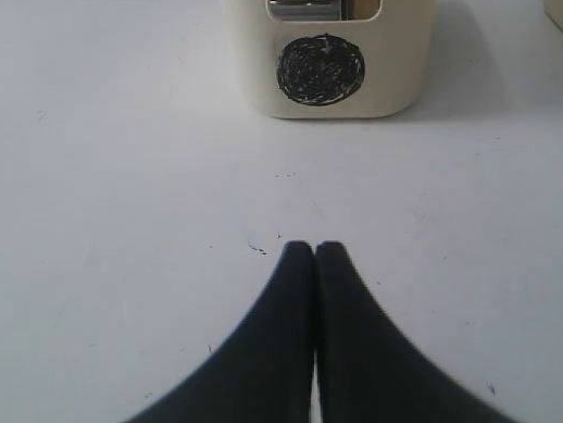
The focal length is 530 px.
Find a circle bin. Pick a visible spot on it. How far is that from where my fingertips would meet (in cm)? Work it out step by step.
Where the fingertips would meet: pixel (314, 280), depth ≈ 12.0 cm
Circle bin: pixel (355, 66), depth ≈ 40.5 cm
Forward = object depth - fingertip depth = 40.5 - 12.0 = 28.5 cm
Right of the fingertips ≈ 3.5 cm
Down from the fingertips ≈ -8.6 cm
Straight-line distance = √(forward² + right² + down²) = √(28.5² + 3.5² + (-8.6)²) = 30.0 cm
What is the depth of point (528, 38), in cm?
54.8
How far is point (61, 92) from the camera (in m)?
0.50
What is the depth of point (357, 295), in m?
0.09
